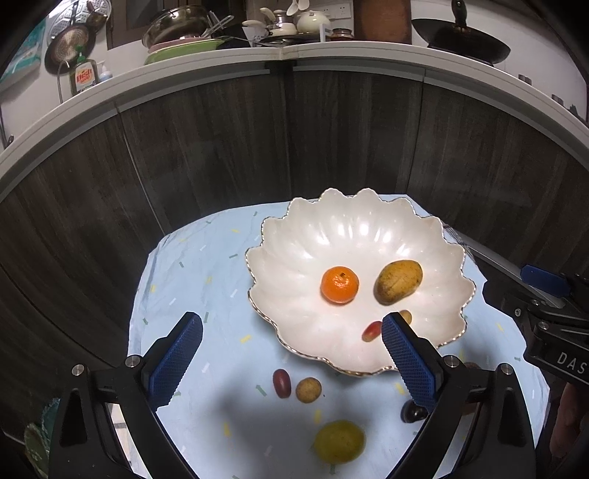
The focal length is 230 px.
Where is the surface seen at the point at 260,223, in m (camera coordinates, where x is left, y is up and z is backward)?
(0.056, 0.051, -0.410)

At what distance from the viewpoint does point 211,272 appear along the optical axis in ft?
1.077

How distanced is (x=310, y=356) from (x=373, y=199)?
0.865 feet

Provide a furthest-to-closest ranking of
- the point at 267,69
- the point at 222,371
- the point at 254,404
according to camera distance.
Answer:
the point at 267,69, the point at 222,371, the point at 254,404

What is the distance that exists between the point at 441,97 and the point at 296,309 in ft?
1.522

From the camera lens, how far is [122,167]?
32.9 centimetres

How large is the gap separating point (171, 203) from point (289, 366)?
0.427 meters

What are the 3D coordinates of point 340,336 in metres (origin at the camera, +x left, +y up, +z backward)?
(-0.056, -0.098, -0.243)

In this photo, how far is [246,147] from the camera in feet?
1.788

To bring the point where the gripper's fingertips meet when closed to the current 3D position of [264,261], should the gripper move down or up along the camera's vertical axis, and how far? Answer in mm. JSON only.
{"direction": "up", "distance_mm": 22}

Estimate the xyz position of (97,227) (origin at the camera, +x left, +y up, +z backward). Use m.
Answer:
(0.394, 0.049, -0.333)

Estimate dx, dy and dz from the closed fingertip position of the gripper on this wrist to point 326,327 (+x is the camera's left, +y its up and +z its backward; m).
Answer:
(-0.041, -0.054, -0.124)

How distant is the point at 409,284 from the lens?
9.96 inches

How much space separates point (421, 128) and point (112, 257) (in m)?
0.717

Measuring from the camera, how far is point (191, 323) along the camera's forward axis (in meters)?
0.093

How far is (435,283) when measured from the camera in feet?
0.870

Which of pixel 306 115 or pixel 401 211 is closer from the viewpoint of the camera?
pixel 401 211

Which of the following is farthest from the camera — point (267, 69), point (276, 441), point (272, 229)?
point (267, 69)

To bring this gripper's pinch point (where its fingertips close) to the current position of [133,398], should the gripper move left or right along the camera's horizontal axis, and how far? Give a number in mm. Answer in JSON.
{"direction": "left", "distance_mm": 48}

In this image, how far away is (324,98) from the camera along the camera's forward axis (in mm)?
471

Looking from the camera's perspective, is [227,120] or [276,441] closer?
[276,441]

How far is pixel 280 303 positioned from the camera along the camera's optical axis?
10.34 inches

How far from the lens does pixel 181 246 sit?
0.369 m

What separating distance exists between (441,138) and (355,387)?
46.4 centimetres

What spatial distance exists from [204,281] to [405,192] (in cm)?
47.3

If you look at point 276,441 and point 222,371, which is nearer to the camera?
point 276,441

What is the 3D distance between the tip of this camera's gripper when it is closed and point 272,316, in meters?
0.098
